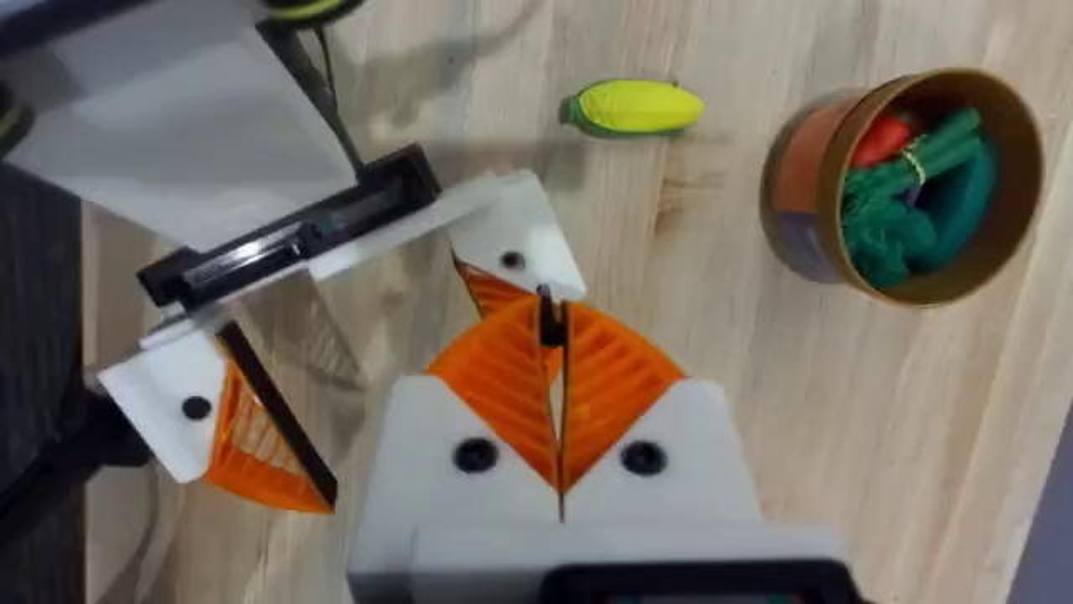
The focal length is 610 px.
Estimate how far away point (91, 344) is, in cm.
38.3
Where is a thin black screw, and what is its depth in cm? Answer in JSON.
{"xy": [549, 319], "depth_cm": 18.7}
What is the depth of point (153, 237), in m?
0.378
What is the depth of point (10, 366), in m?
1.175
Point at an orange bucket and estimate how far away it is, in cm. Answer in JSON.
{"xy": [802, 212], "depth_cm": 38.1}
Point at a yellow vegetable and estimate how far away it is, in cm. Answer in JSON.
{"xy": [634, 109], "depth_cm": 37.9}
